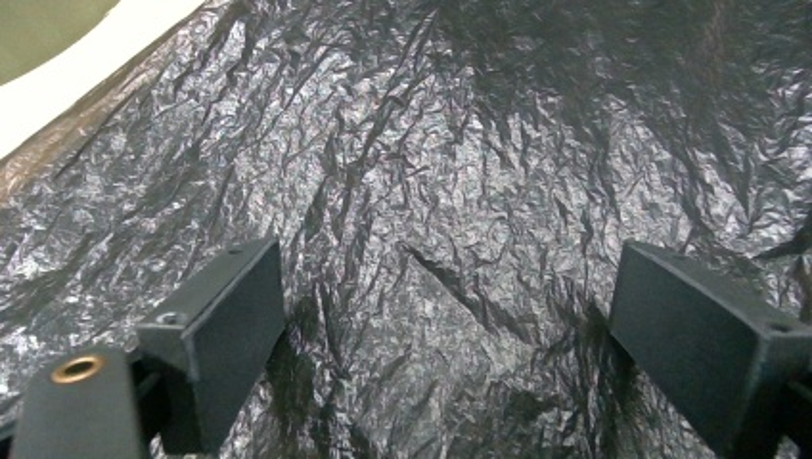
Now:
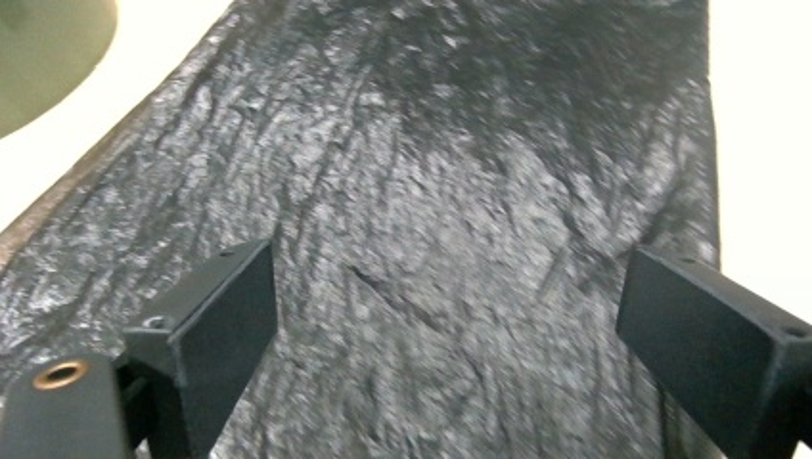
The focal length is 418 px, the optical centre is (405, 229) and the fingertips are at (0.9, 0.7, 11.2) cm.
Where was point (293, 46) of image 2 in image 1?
out of view
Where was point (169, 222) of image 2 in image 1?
[187, 179]
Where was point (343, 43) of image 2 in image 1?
out of view
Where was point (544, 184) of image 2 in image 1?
[657, 161]
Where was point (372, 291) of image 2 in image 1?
[437, 282]
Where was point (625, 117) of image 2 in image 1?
[757, 84]
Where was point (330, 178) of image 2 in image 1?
[385, 139]
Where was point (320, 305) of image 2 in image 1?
[370, 295]
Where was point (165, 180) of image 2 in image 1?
[185, 128]
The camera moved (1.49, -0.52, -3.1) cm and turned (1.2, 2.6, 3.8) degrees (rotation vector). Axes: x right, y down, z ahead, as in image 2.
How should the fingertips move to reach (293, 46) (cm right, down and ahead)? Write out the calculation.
Same point in image 1: out of view, so can't triangulate
Depth ≈ 19.6 cm
Right of the camera = (x - centre x) × depth / focal length = (293 - 405) × 19.6 / 418 = -5.3 cm
Down from the camera = (y - centre y) × depth / focal length = (46 - 229) × 19.6 / 418 = -8.6 cm
Offset = (right, down, depth) - fingertips = (-5.3, -8.6, 19.6) - (0.9, 0.7, 11.2) = (-6.2, -9.3, 8.4) cm
Would the fingertips close on that exact spot? no
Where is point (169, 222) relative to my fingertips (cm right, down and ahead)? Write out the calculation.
Same point in image 1: (187, 179)
Lens distortion: small
Corrected for the turn = (187, 179) rotated by (-1.2, -2.6, -3.8) degrees = (160, 202)
Parallax in y = 202 - 222 = -20 px
Pixels from centre = 202 - 229 = -27 px
Depth = (focal length × move down - pixels from centre × move ahead) / parallax = (418 × (-0.52) - (-27) × (-3.1)) / (-20) = (-217.36 - 83.7) / (-20) = -301.06 / (-20) = 15.1 cm
Right of the camera = (x - centre x) × depth / focal length = (169 - 405) × 15.1 / 418 = -8.5 cm
Down from the camera = (y - centre y) × depth / focal length = (222 - 229) × 15.1 / 418 = -0.3 cm
Offset = (right, down, depth) - fingertips = (-8.5, -0.3, 15.1) - (0.9, 0.7, 11.2) = (-9.4, -1.0, 3.9) cm
Would the fingertips close on that exact spot? no
